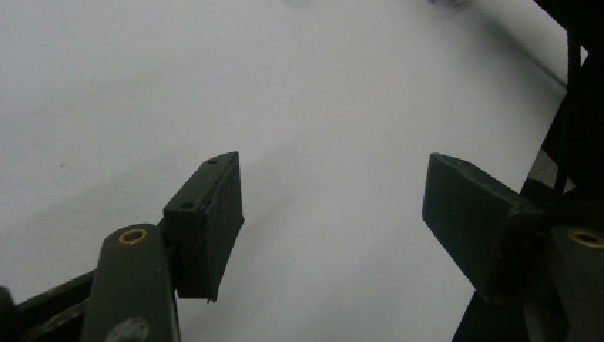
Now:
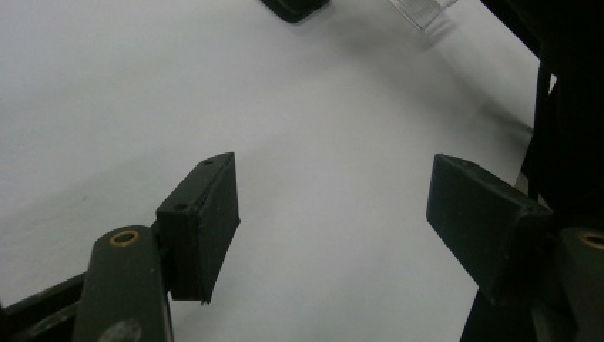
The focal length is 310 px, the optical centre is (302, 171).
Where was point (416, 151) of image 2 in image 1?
[426, 127]
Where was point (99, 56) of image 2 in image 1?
[89, 27]
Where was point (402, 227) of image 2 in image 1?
[407, 204]
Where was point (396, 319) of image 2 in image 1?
[396, 299]
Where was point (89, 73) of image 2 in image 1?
[78, 44]
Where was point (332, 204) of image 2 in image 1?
[330, 178]
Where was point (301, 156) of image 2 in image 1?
[297, 128]
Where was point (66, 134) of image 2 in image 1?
[53, 103]
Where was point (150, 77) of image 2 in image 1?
[141, 48]
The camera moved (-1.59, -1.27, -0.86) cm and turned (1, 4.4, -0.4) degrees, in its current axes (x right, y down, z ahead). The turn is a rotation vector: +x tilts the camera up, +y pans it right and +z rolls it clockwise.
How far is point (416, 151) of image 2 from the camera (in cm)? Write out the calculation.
In image 1: (426, 127)
Lens distortion: small
Without the rotation = (426, 127) rotated by (-1, -4.4, 0.4) degrees = (399, 134)
Disparity in x = 399 − 416 = -17 px
Pixels from centre = 399 − 302 = 97 px
Depth = (focal length × move right − pixels from centre × move ahead) ÷ disparity = (310 × (-1.59) − 97 × (-0.86)) ÷ (-17) = (-492.9 − (-83.42)) ÷ (-17) = -409.48 ÷ (-17) = 24.1 cm
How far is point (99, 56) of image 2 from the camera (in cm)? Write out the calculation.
In image 1: (89, 27)
Lens distortion: small
Without the rotation = (89, 27) rotated by (-1, -4.4, 0.4) degrees = (55, 24)
Disparity in x = 55 − 99 = -44 px
Pixels from centre = 55 − 302 = -247 px
Depth = (focal length × move right − pixels from centre × move ahead) ÷ disparity = (310 × (-1.59) − (-247) × (-0.86)) ÷ (-44) = (-492.9 − 212.42) ÷ (-44) = -705.32 ÷ (-44) = 16.0 cm
